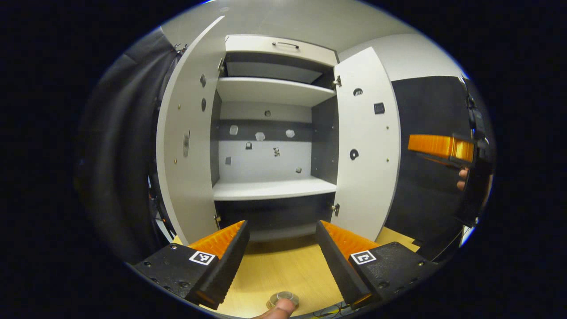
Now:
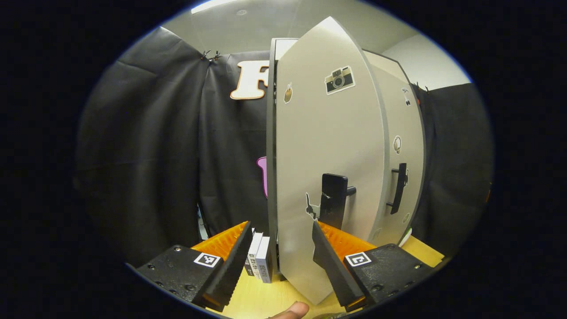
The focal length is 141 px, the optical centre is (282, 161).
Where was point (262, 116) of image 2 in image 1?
hidden
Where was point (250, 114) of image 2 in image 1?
hidden
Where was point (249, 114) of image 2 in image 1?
hidden
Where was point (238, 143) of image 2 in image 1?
hidden
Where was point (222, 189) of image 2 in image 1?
hidden
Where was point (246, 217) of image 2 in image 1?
hidden
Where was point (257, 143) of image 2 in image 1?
hidden
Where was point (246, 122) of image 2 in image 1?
hidden
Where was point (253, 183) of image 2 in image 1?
hidden
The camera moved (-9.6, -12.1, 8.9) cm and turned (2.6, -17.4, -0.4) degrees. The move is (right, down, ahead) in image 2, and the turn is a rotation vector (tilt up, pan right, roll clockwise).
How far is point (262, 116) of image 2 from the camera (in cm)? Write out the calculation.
Same point in image 1: hidden, so can't triangulate
Depth by eye ≈ 66.9 cm
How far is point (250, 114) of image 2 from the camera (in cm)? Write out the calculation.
Same point in image 1: hidden, so can't triangulate
Depth by eye ≈ 66.5 cm
